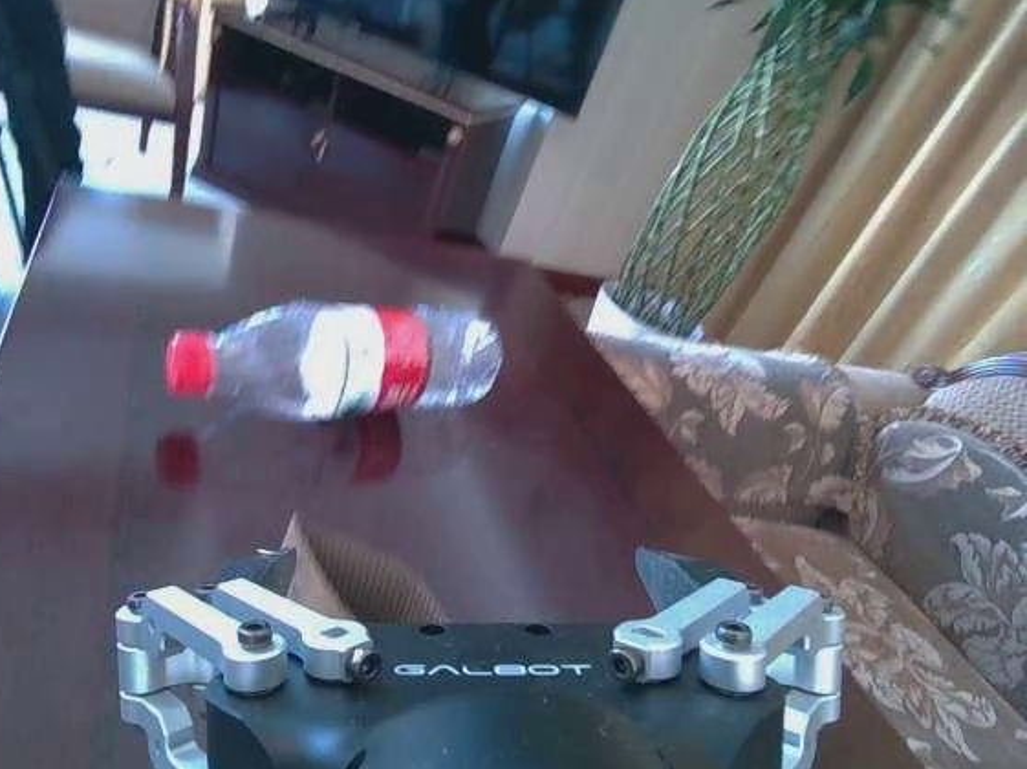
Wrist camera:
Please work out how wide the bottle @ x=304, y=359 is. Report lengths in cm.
About 6.6 centimeters across.
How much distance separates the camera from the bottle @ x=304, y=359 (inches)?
The bottle @ x=304, y=359 sits about 15.5 inches away.
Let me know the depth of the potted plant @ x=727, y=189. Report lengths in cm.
184.4 centimeters.
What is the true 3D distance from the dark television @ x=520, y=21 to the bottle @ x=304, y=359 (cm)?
They're about 210.5 centimeters apart.
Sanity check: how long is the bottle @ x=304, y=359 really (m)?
Probably 0.206 meters.
